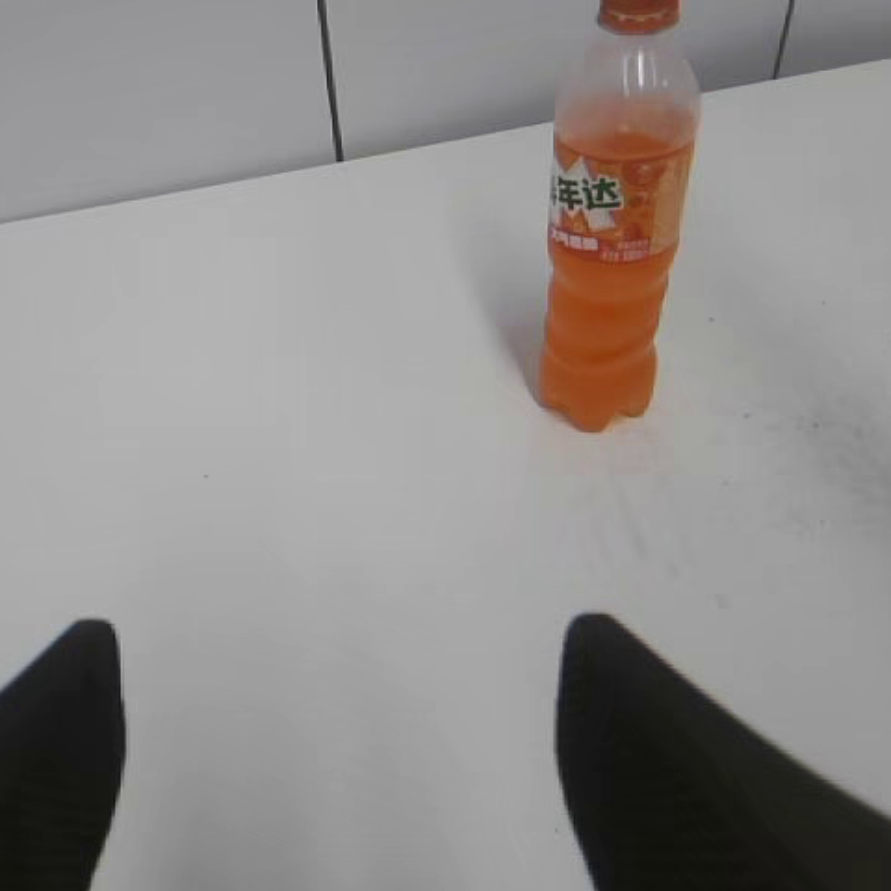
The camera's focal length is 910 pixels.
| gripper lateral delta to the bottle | 12 centimetres right |
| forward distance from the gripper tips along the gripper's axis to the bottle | 30 centimetres |
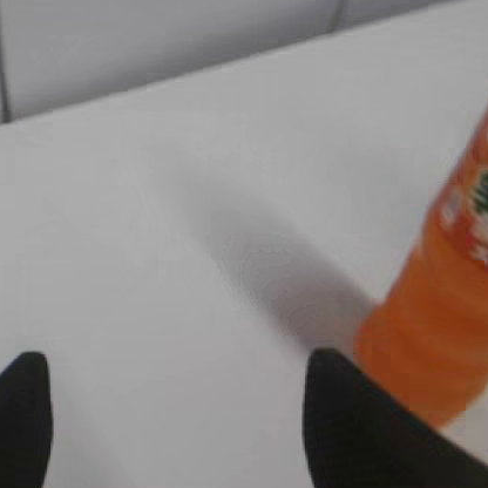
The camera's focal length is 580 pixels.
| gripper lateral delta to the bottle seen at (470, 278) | 11 centimetres right |
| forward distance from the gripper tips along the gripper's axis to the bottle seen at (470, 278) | 10 centimetres |
